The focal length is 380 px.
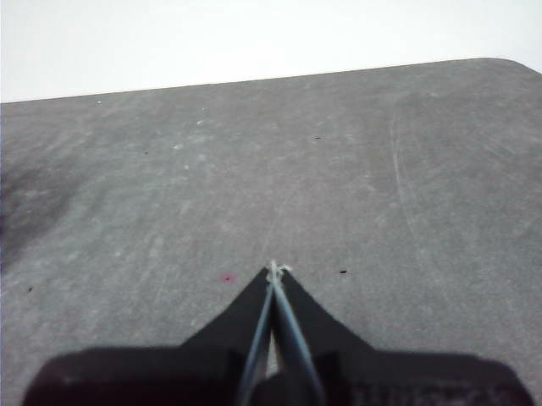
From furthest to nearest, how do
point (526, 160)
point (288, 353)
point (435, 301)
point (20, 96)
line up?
point (20, 96), point (526, 160), point (435, 301), point (288, 353)

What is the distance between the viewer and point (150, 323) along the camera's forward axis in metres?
0.263

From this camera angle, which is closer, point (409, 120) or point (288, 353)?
point (288, 353)

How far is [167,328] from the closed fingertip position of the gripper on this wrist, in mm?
157

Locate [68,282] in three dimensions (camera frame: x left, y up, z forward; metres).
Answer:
(0.166, -0.064, 0.304)

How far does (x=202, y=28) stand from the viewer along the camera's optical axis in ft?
2.187

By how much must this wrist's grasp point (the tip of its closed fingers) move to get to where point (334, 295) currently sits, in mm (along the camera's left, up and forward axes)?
(-40, -41, 136)

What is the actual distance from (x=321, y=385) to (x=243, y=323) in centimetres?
2.6

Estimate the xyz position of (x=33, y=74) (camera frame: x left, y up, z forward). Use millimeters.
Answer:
(449, 236, 704)

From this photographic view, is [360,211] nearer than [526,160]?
Yes

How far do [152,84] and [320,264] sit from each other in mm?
568

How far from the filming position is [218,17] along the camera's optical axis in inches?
25.89

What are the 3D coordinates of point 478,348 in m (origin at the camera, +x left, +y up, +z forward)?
(-0.119, -0.087, 0.227)

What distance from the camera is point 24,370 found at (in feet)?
0.787

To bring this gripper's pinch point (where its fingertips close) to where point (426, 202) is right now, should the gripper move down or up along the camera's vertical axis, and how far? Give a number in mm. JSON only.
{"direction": "up", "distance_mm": 25}

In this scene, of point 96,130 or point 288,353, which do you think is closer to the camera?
point 288,353

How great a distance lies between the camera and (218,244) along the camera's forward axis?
1.075 feet

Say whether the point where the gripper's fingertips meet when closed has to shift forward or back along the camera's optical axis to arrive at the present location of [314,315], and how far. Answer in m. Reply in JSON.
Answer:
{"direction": "back", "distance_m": 0.039}

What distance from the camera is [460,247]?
0.299m

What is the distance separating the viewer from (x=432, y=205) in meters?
0.348

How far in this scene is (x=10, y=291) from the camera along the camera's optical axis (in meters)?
0.301

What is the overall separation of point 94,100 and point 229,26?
0.280 meters

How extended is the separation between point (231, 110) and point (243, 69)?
0.493 feet

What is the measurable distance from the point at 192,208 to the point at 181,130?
0.208 m

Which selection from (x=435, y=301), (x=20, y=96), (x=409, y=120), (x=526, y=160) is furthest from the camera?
(x=20, y=96)

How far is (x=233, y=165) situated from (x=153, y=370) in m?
0.401

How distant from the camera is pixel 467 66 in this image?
68.1 centimetres
